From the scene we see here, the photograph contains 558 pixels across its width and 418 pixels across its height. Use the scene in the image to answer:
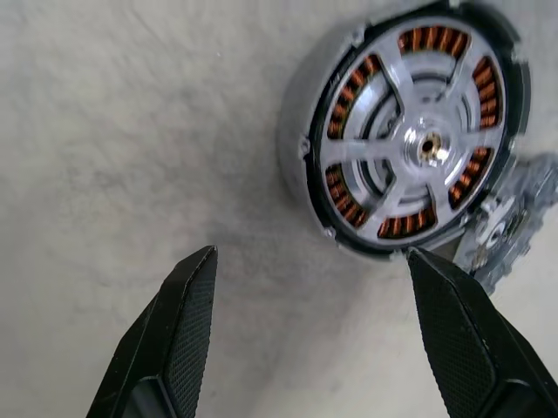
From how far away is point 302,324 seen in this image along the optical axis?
159 millimetres

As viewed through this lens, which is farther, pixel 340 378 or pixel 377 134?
pixel 340 378

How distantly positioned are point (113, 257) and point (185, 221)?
0.03m

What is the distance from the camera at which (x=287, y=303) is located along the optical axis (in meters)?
0.15

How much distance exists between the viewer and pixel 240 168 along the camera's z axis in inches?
4.65

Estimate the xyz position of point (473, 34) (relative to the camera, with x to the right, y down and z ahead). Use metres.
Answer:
(0.064, -0.055, 0.108)

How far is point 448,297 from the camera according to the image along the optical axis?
80 mm

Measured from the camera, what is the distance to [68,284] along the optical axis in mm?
111

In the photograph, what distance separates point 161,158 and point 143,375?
0.07 m

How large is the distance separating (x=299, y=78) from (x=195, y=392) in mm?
94

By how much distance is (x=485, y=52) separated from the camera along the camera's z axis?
111 millimetres

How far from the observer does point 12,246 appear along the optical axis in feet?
0.33

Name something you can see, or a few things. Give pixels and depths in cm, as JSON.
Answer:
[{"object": "motor housing", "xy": [295, 131], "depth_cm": 10.9}, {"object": "spoked rotor", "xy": [426, 147], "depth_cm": 11.7}]

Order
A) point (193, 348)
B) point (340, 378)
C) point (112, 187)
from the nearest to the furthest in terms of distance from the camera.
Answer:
1. point (193, 348)
2. point (112, 187)
3. point (340, 378)

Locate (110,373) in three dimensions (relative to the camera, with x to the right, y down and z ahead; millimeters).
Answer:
(-30, 30, 62)

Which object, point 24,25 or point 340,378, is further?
point 340,378

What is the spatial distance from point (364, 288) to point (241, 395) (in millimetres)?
76

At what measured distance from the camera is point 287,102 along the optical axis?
0.11m
